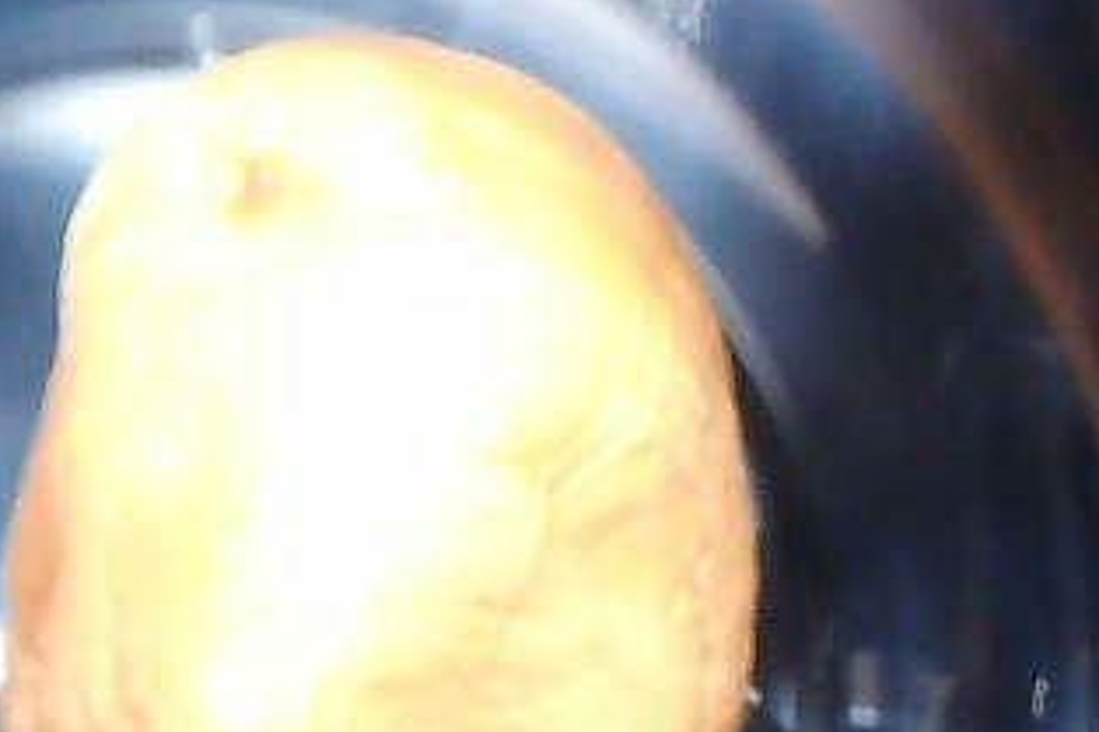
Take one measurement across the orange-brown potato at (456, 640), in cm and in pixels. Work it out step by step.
Physical span ~ 4.7 cm
Endpoints: (8, 640), (750, 640)
Span in pixels = 750 - 8 = 742 px
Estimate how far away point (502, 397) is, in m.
0.089
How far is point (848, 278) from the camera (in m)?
0.159
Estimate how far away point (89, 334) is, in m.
0.097
